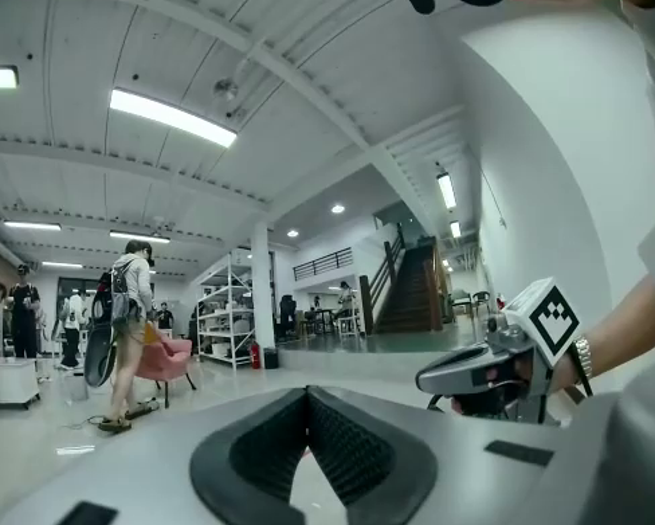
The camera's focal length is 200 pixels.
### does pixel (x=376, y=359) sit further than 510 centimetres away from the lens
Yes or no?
no

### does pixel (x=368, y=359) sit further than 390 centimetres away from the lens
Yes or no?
no

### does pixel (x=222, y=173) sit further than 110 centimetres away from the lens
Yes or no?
yes

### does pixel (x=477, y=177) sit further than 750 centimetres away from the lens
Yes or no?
no

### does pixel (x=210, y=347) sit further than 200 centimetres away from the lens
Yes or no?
yes

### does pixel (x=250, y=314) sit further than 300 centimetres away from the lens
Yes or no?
yes

